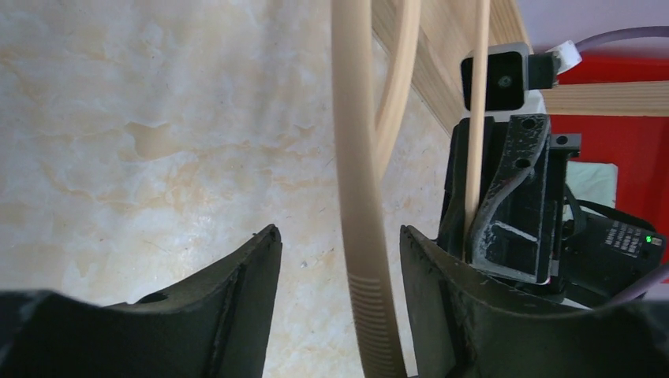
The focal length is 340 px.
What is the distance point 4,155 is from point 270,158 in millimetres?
189

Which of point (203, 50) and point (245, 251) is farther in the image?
point (203, 50)

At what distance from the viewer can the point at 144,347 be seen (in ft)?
0.165

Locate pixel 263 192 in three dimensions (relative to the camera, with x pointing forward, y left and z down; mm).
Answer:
(337, 75, 3)

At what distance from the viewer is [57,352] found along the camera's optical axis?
0.036 meters

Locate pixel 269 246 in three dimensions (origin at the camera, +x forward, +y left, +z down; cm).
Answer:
(12.1, 2.5, 2.1)

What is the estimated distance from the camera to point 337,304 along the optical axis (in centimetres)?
43.0

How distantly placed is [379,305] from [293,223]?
27.9 cm

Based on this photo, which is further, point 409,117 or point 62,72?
point 409,117

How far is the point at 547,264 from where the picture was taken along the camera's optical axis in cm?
19.0

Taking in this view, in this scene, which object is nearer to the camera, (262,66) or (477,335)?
(477,335)

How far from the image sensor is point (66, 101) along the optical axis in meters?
0.225

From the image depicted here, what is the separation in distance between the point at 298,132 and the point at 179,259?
16.6 centimetres

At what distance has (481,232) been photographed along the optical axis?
149mm

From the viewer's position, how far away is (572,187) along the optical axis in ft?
2.392

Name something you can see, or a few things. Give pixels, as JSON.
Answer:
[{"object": "beige hanger", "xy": [353, 157]}]

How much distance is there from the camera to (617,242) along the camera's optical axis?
0.766 feet

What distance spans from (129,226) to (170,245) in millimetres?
36
